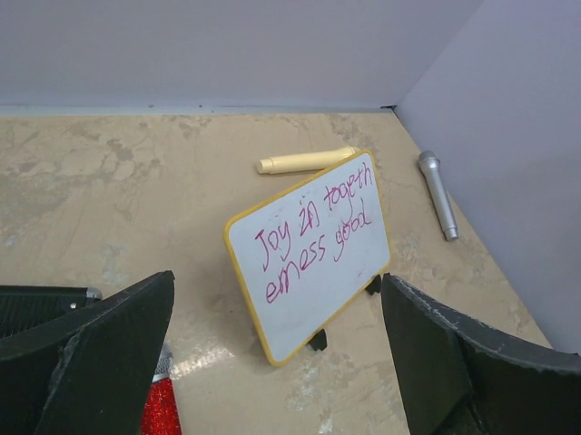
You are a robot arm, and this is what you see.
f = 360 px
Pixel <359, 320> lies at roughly 22.6 in from the camera.
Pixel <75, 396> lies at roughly 3.1 in from the camera.
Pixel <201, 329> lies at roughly 18.3 in from the camera.
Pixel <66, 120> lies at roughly 21.3 in from the camera.
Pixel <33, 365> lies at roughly 2.6 in from the camera.
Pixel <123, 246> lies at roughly 18.8 in from the camera.
